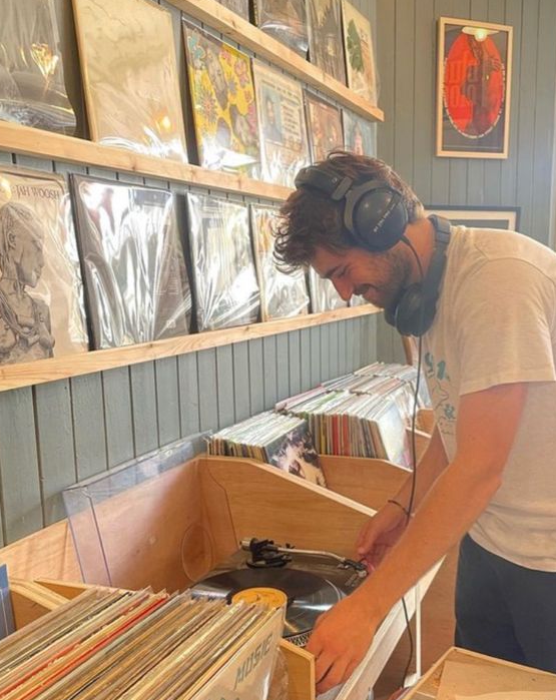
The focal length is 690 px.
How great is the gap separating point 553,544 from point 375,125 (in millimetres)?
2241

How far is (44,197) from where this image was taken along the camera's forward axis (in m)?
1.22

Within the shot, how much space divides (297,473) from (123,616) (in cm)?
96

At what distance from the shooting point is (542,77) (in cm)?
340

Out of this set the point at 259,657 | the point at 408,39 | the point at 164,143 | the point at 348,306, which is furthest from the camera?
the point at 408,39

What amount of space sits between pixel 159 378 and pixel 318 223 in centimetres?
56

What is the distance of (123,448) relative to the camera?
57.0 inches

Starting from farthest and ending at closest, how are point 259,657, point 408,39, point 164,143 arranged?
point 408,39, point 164,143, point 259,657

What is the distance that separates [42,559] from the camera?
1.22m

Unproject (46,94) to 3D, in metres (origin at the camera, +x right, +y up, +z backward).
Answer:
(-0.39, 0.43, -1.22)

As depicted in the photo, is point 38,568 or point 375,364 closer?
point 38,568

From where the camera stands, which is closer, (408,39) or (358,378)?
(358,378)

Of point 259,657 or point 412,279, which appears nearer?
point 259,657

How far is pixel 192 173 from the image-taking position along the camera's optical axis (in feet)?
5.22

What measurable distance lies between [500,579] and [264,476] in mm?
582

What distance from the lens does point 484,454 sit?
100 cm

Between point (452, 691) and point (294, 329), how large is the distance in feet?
4.33

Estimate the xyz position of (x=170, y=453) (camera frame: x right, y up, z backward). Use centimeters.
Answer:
(-25, -24, -157)

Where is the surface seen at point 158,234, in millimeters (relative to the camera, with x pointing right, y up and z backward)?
(-261, 251, -1535)

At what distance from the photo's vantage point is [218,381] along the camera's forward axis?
1803 millimetres

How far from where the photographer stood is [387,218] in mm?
1158

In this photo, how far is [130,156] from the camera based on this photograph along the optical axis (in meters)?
1.39

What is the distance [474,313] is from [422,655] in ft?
4.45
